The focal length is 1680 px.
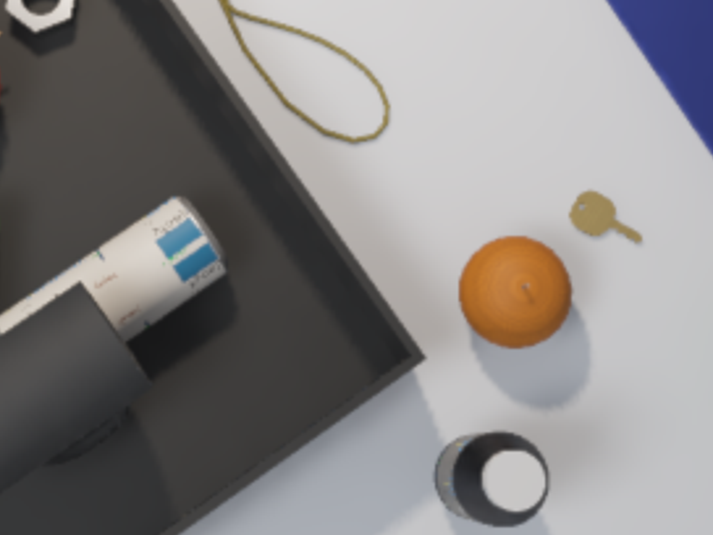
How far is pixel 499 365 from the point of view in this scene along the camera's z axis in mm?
1005

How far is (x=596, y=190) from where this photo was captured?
102.1 centimetres

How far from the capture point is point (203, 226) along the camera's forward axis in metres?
0.95

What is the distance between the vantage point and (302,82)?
3.330ft
